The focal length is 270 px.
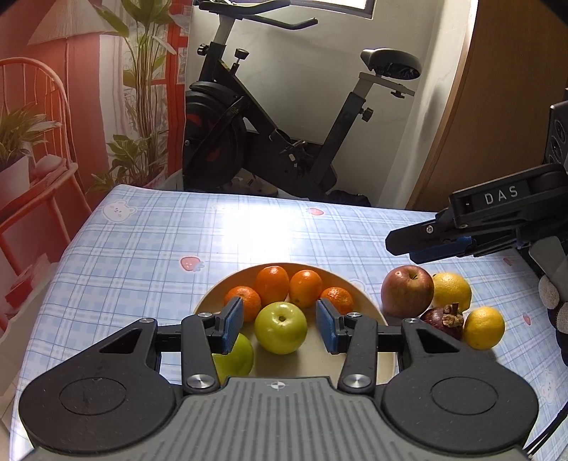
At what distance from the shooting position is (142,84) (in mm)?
651

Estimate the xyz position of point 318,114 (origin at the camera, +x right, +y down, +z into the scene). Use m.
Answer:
(0.177, -0.570, 1.124)

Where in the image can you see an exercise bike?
(270,142)

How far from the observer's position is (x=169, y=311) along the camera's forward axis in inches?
9.59

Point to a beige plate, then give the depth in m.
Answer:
(316, 365), 0.220 m

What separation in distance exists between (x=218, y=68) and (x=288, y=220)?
2.706ft

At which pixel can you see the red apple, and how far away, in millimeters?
(407, 291), 250 millimeters

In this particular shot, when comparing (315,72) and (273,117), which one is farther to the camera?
(273,117)

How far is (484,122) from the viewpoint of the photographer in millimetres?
442

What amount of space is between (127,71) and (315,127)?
858mm

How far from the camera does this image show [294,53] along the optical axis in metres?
0.98

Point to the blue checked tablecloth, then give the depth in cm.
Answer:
[142, 255], 29.4 cm

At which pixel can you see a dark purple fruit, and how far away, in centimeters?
[444, 321], 22.1 centimeters

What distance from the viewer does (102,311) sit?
22.3cm

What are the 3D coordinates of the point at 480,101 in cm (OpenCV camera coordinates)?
(46.0, -31.4, 42.0)

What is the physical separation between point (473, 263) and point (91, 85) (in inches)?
37.68

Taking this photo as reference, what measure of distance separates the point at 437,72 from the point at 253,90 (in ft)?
2.75

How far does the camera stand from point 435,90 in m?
0.65

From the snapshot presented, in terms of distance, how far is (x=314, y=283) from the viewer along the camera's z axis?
0.848 feet

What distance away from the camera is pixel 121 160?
704mm

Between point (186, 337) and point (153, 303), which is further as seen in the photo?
point (153, 303)
